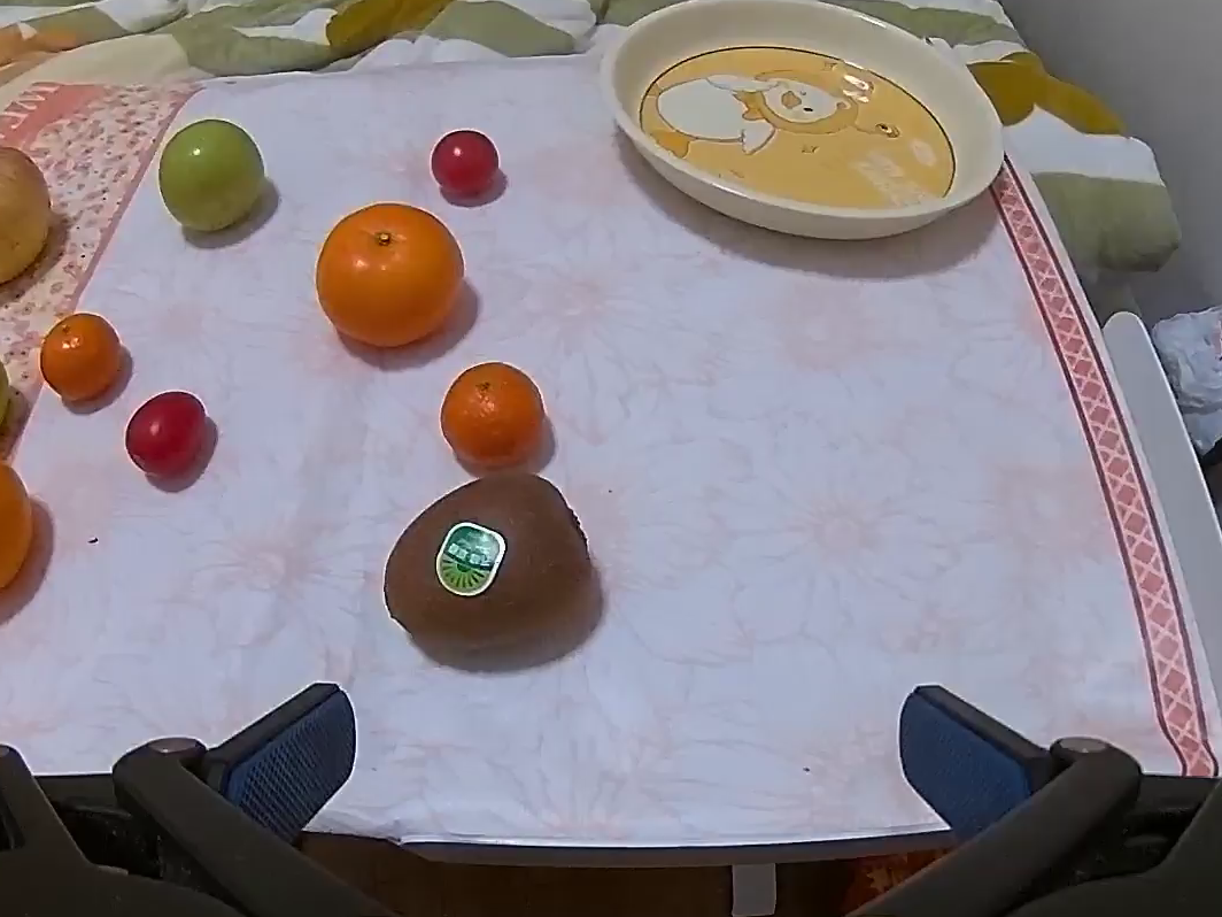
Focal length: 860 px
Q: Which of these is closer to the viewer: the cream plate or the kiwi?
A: The kiwi.
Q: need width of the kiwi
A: 6.3cm.
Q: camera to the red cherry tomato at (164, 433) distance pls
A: 28.8cm.
